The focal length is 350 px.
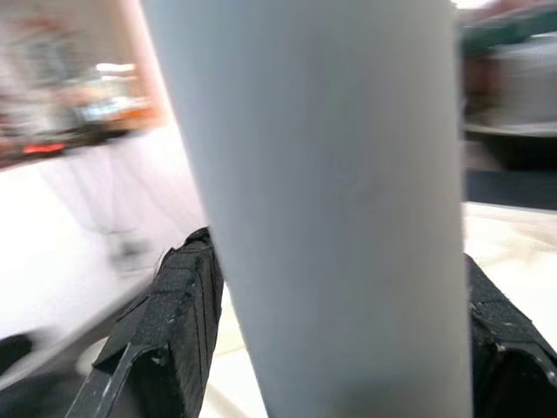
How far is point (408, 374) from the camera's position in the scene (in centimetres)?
5.9

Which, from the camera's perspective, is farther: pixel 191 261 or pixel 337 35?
pixel 191 261

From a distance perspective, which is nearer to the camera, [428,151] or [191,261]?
[428,151]

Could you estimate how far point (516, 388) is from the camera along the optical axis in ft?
0.20

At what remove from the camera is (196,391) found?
0.225ft

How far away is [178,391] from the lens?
0.06 m

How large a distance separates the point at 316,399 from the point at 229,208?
0.120 feet

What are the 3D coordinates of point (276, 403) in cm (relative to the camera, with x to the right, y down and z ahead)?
(0.0, 3.8, 6.8)

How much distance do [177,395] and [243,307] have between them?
0.063 ft

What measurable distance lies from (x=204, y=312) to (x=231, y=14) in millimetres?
56

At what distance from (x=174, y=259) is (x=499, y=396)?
0.07 metres

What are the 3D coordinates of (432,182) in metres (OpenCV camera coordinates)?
(0.023, -0.004, 0.053)

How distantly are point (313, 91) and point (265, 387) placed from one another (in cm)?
5.5

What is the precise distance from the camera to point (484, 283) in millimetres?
71

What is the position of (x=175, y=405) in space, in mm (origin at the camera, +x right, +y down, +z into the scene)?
(-18, 35, 62)

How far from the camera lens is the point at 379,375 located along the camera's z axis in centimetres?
5.8

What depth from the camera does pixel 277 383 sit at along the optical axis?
65mm

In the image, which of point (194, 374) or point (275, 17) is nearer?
point (275, 17)

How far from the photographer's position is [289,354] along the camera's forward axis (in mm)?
60

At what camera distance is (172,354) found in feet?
0.20

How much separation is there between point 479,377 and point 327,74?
0.06m
